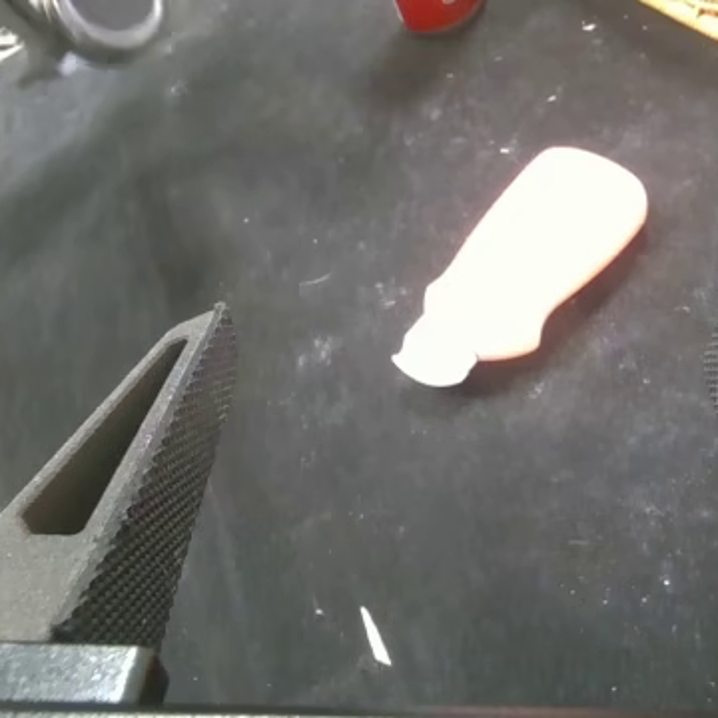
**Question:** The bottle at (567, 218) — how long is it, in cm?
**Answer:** 11.8

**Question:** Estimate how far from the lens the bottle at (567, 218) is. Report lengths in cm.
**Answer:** 26.0

